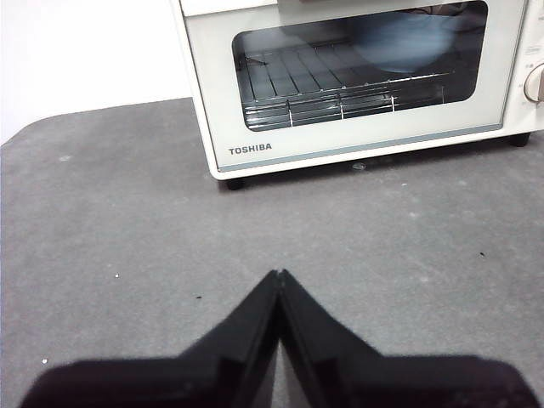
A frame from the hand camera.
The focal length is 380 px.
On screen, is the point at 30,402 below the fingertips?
Yep

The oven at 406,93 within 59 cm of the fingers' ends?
Yep

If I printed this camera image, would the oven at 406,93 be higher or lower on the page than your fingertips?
Higher

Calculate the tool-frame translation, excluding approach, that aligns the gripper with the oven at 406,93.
Right: 12.0 cm, up: 4.1 cm

